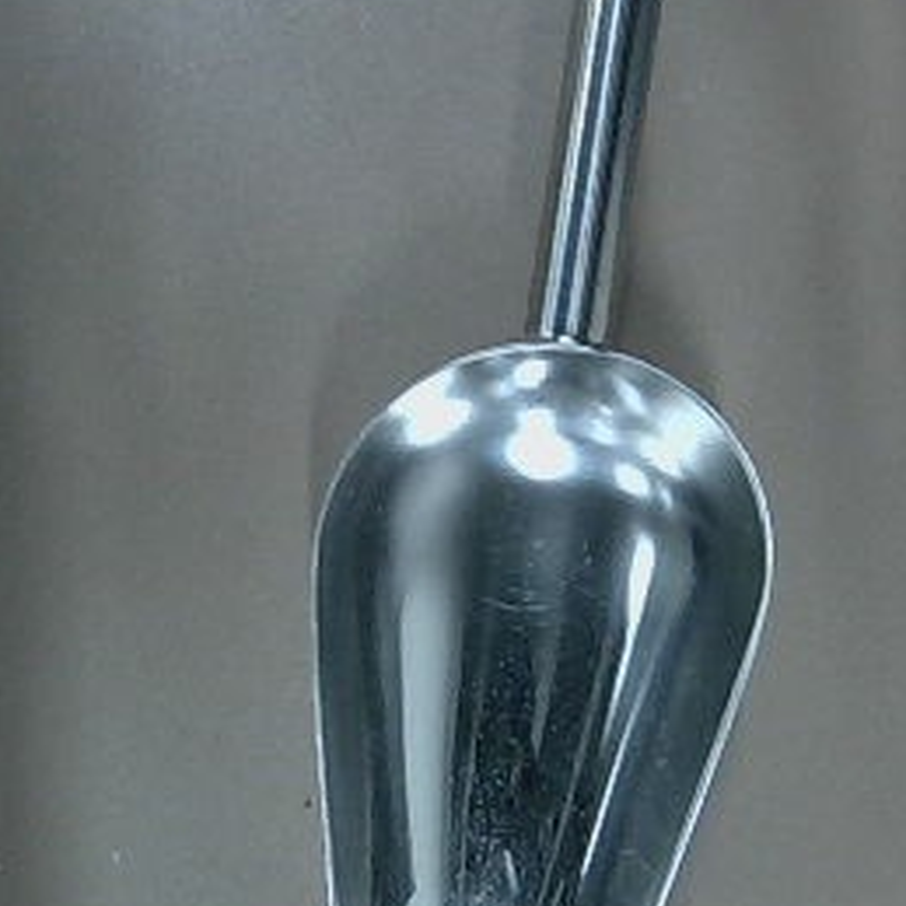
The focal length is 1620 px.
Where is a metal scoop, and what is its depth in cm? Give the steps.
Pixel: (543, 543)
Edges: (362, 433), (732, 433)
Span in the image = 732 − 362 = 370 px
True span ≈ 7.9 cm
Depth = focal length × true span / span in the image = 1620 × 7.9 / 370 = 34.6 cm
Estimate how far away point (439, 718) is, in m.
0.357
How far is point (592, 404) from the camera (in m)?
0.342
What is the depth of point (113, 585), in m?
0.378
